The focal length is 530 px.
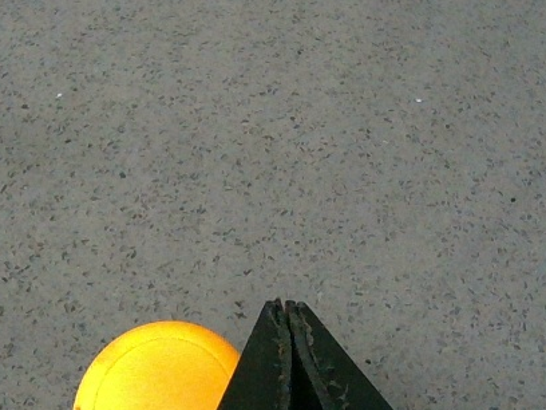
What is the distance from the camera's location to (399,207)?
0.777ft

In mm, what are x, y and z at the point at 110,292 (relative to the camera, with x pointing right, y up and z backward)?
(-62, -34, -200)

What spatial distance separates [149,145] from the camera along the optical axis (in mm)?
240

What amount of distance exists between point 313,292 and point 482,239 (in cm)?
7.8

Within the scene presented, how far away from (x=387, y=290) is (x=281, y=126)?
9.1cm

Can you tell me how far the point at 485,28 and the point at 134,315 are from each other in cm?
25.1

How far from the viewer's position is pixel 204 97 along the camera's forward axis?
0.260 meters

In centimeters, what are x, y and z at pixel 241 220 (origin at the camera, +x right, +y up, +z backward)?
(-1.4, -0.6, -22.4)

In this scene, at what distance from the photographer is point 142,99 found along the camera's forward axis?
0.255 meters

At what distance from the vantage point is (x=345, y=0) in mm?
314

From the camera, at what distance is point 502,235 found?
9.24 inches

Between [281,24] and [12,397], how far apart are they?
22.6 centimetres

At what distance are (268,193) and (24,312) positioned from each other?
0.358 feet

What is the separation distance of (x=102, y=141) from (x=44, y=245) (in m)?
0.057

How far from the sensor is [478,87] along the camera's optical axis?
28.4 centimetres

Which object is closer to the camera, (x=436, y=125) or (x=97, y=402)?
(x=97, y=402)

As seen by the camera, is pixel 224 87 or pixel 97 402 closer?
pixel 97 402

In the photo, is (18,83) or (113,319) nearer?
(113,319)

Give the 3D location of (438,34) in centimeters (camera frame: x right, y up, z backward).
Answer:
(9.2, 9.6, -30.5)

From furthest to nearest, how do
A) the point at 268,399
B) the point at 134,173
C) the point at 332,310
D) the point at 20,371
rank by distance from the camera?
the point at 134,173
the point at 332,310
the point at 20,371
the point at 268,399

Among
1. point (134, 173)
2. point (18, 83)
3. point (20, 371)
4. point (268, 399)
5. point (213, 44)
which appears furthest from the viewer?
point (213, 44)

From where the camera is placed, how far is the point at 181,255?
0.212 m

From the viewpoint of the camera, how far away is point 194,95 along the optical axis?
0.259 metres
